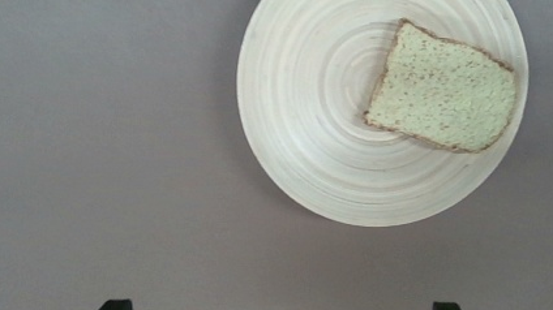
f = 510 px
Prompt: Give the pixel coordinates of the plate. Don't guess: give "n/a" if it isn't shown.
Response: [311, 84]

Prompt: Where in the image do you see the bread, and how far from the camera (in millimeters)? Don't guess: give "n/a" if it isn't shown.
Response: [441, 91], 529 mm

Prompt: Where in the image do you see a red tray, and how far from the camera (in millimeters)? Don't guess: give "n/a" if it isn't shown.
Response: n/a

